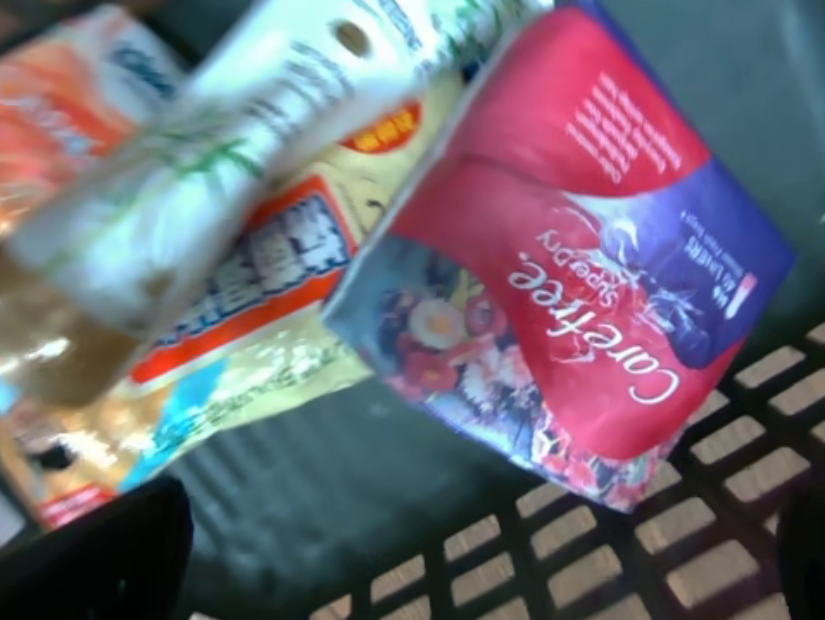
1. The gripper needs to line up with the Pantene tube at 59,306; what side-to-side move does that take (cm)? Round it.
left by 10
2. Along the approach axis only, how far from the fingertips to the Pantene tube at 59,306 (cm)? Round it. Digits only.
5
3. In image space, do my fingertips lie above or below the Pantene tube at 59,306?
below
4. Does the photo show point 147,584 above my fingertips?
no
